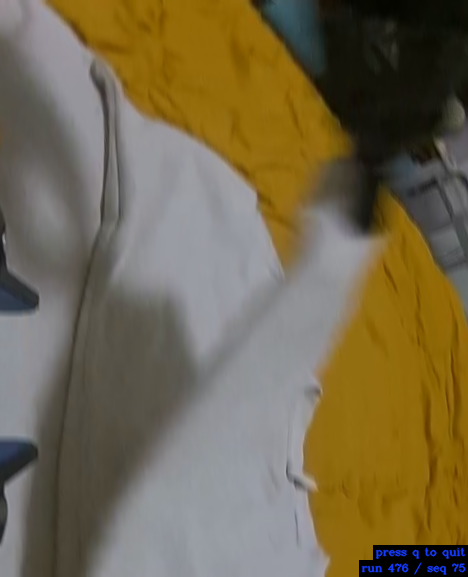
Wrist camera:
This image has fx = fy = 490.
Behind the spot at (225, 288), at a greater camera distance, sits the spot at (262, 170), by 19.2 cm.
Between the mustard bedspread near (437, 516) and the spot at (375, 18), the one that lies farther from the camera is the mustard bedspread near (437, 516).
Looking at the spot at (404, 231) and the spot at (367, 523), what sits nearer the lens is the spot at (367, 523).
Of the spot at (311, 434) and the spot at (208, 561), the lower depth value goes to the spot at (208, 561).
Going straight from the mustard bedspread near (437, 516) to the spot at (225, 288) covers 74.5 cm.
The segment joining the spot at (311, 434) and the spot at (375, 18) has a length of 40.8 cm.
